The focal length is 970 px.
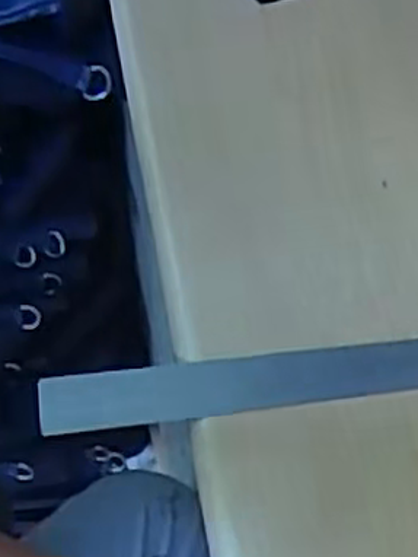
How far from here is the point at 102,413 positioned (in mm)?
415

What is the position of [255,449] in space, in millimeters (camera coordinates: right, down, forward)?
(20, 74, 419)

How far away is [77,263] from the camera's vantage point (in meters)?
0.896

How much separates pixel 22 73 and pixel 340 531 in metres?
0.463

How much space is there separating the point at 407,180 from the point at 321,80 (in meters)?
0.075

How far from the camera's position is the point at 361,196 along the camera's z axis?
519 millimetres

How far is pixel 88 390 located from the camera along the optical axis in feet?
1.397

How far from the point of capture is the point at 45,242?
0.837m

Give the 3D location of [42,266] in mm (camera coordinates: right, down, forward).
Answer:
(-147, -11, 870)

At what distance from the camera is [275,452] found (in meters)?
0.418

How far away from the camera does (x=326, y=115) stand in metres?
0.533

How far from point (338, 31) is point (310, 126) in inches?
3.24

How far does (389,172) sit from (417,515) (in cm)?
20.0

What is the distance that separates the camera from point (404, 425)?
0.421 m

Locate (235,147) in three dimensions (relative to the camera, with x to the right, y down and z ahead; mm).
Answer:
(14, -70, 526)

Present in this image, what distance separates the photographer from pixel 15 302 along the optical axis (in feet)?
2.848
